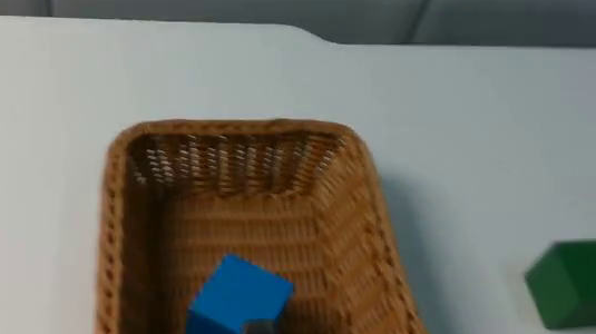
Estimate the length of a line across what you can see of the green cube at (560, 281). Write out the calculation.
Actual size ≈ 6.3 cm
Edge pixels: (560, 242), (560, 327)
Apparent size = 327 − 242 = 85 px
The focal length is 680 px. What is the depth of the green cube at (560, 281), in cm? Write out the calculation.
Depth = focal length × actual size / apparent size = 680 × 6.3 / 85 = 50.4 cm
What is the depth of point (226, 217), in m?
0.541
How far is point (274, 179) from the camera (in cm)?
55.9
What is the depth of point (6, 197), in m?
0.541
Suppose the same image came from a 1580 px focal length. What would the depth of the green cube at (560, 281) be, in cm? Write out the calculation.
Depth = focal length × actual size / apparent size = 1580 × 6.3 / 85 = 117.1 cm
